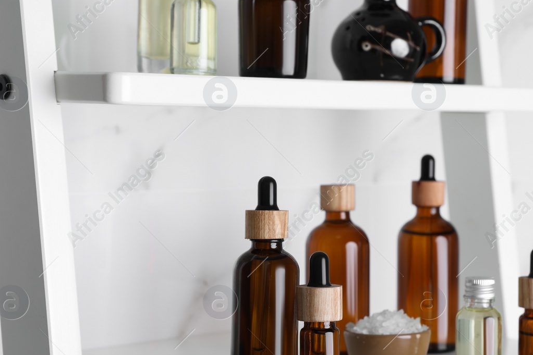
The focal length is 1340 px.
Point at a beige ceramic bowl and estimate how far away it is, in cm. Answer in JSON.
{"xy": [388, 352], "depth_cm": 103.0}
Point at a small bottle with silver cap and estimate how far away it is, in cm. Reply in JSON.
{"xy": [194, 13], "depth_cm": 98.7}
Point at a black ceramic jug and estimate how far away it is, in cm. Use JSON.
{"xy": [383, 26], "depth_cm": 106.3}
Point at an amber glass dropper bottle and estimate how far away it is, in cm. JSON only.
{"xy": [265, 295], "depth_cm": 95.8}
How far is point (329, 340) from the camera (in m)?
0.932
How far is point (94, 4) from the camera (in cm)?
109.4
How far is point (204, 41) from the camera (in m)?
0.991
